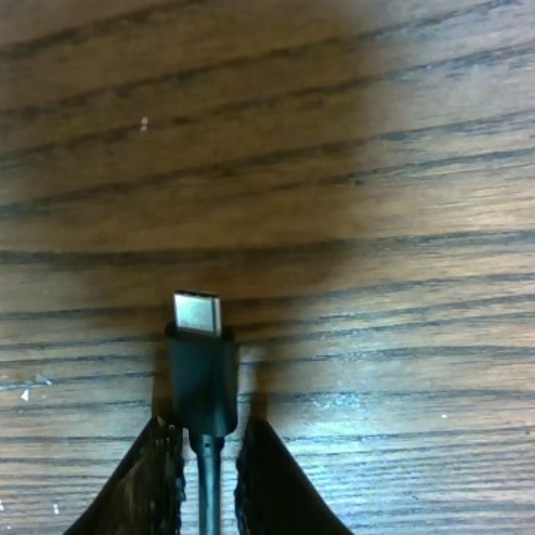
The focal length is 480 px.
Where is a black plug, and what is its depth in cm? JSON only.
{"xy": [201, 339], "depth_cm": 8.4}
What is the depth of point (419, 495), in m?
0.100
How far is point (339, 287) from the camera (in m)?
0.082
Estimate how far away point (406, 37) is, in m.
0.066
